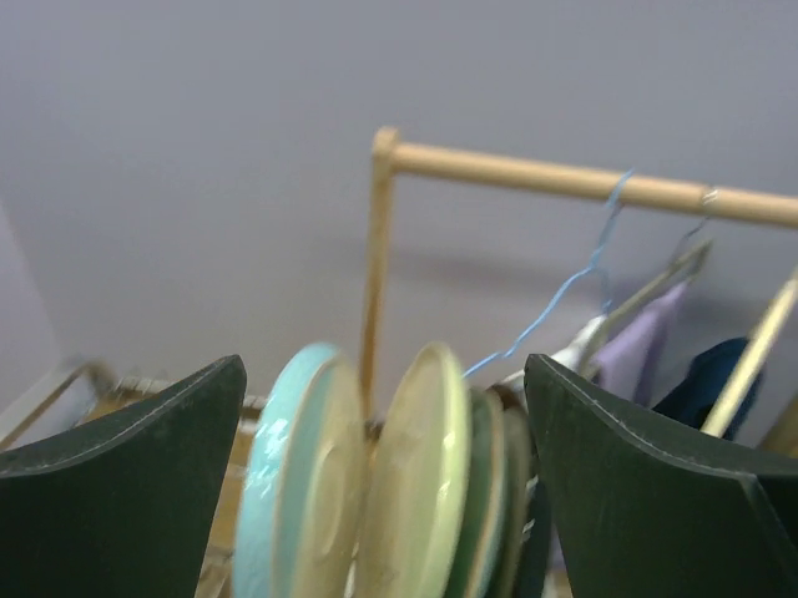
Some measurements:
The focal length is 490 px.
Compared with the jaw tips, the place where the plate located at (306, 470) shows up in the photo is lower.
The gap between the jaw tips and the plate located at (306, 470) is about 0.12 meters.
